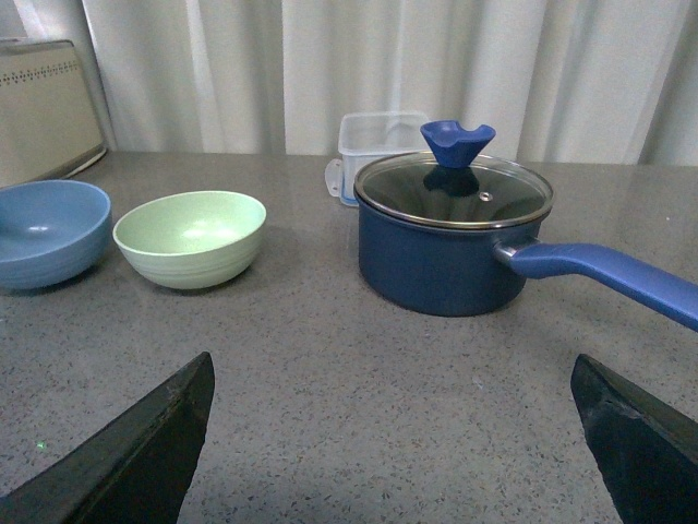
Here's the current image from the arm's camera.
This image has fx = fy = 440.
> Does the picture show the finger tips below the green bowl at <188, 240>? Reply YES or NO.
YES
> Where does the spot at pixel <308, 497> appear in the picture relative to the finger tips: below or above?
below
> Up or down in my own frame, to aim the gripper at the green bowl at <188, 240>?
down
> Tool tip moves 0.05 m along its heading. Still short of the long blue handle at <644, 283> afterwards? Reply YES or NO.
YES
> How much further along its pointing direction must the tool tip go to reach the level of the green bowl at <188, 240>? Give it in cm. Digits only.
31.7
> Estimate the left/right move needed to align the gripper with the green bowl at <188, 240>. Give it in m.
left: 0.173
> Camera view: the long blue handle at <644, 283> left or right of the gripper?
right
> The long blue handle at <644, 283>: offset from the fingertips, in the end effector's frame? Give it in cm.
right: 15.1 / down: 5.5 / forward: 12.2
